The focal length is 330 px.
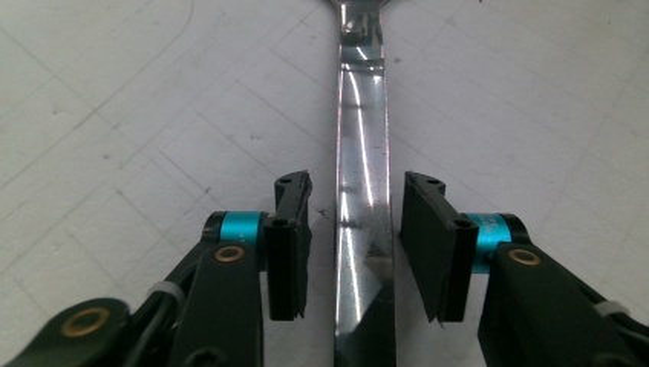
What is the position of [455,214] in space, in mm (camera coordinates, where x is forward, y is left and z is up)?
(71, -28, -7)

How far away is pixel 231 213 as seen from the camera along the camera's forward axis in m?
0.08

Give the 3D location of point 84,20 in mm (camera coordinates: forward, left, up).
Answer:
(139, 101, 69)

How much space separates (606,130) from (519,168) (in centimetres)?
3.9

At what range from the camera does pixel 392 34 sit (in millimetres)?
137

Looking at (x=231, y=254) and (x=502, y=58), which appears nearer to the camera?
(x=231, y=254)

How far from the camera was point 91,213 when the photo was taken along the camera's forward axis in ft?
0.36

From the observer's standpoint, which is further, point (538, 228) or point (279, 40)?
point (279, 40)

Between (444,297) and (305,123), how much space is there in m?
0.08

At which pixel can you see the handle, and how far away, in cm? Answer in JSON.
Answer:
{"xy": [365, 190], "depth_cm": 9.1}

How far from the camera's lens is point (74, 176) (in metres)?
0.12

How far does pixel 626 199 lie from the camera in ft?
0.37

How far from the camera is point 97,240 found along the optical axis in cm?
10.8

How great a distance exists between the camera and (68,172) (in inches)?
4.56

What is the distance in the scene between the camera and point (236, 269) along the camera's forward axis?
6.3 centimetres

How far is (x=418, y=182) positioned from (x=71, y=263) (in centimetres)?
11.0
